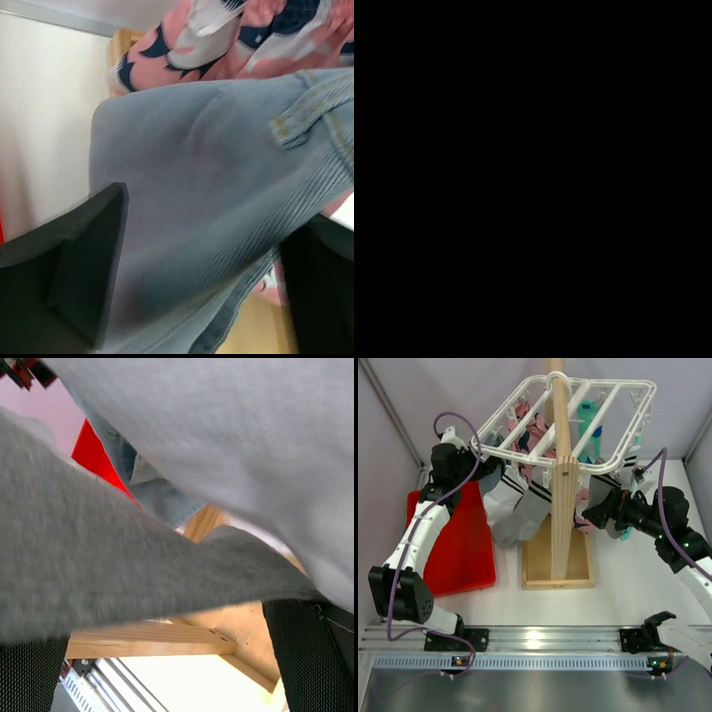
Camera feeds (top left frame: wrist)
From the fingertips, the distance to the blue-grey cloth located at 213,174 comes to 19 mm.
